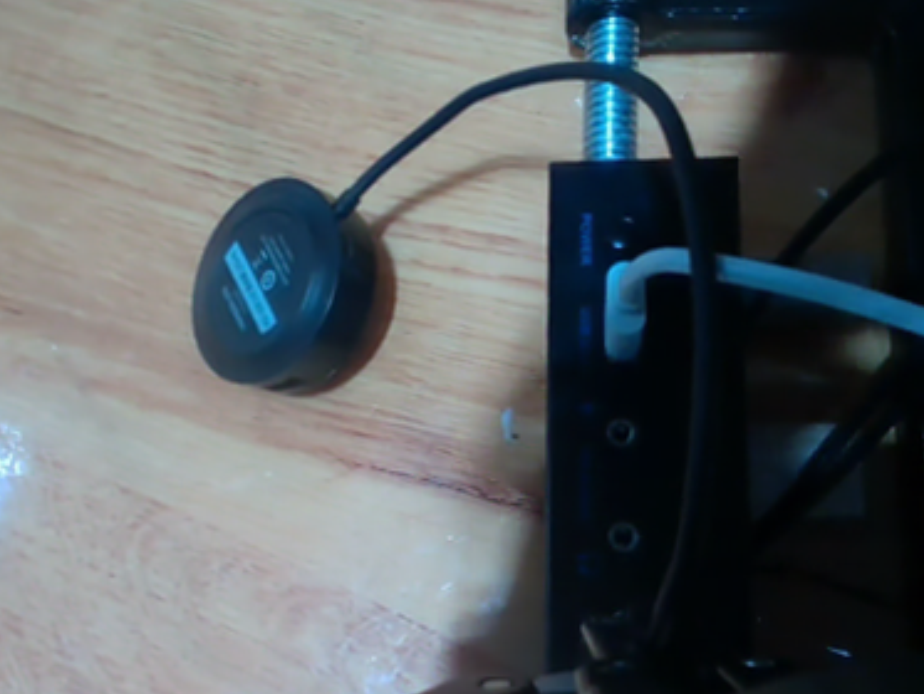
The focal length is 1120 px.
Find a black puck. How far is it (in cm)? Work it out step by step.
Pixel: (283, 286)
Edge pixels: (269, 387), (303, 184)
Size in pixels = sqrt((303 - 269)**2 + (387 - 184)**2) = 206 px
Real size ~ 5.8 cm
Depth = focal length * real size / size in pixels = 1120 * 5.8 / 206 = 31.5 cm
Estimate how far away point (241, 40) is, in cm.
36.8
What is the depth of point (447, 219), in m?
0.343
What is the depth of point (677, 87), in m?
0.342
